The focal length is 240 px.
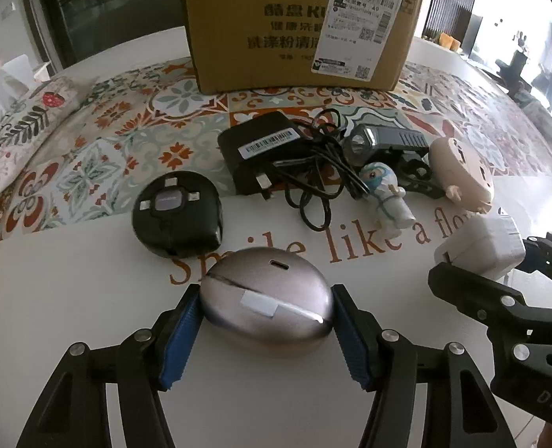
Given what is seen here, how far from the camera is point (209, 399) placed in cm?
9.8

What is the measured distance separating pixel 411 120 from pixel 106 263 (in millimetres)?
313

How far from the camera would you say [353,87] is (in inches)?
9.57

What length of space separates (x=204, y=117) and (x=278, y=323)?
7.53 inches

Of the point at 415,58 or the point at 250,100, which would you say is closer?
the point at 250,100

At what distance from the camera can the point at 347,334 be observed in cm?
8.8

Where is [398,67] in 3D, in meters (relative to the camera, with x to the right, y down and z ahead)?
(0.142, -0.179, 0.209)

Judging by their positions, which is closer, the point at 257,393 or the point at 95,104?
the point at 257,393

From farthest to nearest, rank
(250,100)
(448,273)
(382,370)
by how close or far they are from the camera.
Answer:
(250,100) > (448,273) > (382,370)

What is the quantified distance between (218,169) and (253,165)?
0.143ft

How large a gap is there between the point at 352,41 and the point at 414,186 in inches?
6.09

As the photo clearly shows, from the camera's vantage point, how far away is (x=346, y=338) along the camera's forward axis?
0.09m

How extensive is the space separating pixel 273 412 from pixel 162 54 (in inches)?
19.42

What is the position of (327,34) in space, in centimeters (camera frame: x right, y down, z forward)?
(5.0, -17.8, 17.2)

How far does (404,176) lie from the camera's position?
0.15 metres

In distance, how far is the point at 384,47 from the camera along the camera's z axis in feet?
0.61

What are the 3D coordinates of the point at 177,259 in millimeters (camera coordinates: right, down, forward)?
(-59, 21, 136)

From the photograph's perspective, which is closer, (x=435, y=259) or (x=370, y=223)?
(x=435, y=259)

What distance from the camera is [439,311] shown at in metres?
0.12

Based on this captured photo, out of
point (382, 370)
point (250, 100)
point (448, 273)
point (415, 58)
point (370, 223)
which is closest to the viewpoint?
point (382, 370)

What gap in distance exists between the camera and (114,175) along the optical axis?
16.8cm

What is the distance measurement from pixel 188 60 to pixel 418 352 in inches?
15.94

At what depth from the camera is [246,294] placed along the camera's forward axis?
0.310ft
